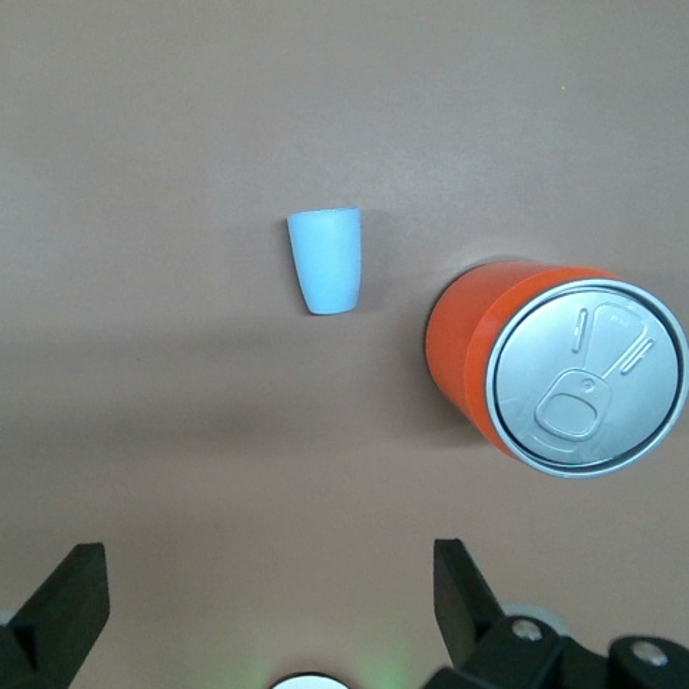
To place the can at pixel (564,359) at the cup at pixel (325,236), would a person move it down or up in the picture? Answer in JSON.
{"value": "up"}
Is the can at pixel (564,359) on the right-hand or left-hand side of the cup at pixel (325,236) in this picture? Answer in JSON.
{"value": "right"}
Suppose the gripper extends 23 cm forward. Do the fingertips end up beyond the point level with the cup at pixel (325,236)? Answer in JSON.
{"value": false}
